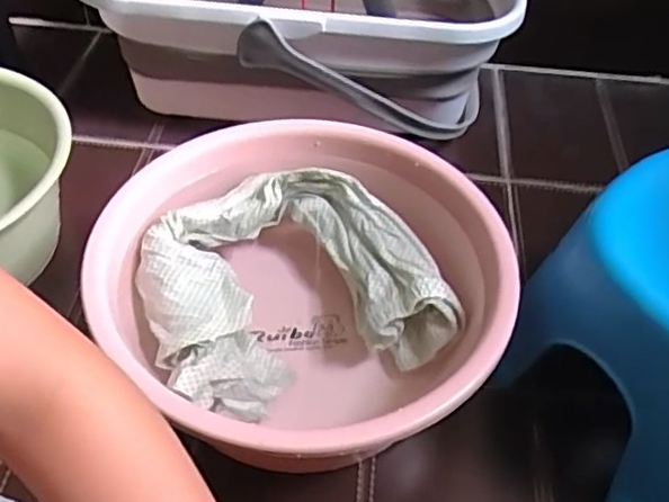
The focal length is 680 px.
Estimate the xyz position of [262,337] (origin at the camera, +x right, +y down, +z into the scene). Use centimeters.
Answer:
(-6.4, 7.7, 60.8)

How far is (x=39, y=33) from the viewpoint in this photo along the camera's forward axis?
1077 mm

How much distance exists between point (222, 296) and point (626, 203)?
0.335 metres

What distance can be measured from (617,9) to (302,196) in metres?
0.593

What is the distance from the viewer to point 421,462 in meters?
0.692

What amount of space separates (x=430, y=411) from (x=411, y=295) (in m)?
0.132

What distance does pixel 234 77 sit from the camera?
84.1 centimetres

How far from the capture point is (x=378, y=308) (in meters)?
0.563

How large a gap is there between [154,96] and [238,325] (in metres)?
0.466

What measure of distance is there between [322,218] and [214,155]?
12.2 centimetres

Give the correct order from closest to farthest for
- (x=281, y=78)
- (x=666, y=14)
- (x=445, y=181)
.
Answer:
1. (x=445, y=181)
2. (x=281, y=78)
3. (x=666, y=14)

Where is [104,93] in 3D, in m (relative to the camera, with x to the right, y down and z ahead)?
(-0.367, -0.250, 1.089)

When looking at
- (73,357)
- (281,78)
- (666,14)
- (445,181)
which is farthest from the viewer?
(666,14)

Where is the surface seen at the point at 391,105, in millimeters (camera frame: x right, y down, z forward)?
(67, -171, 800)

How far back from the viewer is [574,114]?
3.165 ft

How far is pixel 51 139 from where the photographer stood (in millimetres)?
755

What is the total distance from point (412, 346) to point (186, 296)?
195 mm

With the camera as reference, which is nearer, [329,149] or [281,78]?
[329,149]

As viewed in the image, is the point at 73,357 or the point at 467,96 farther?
the point at 467,96

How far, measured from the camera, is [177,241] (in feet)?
1.968

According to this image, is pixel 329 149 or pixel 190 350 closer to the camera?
pixel 190 350

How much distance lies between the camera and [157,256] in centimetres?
58.3

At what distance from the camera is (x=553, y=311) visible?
554 mm
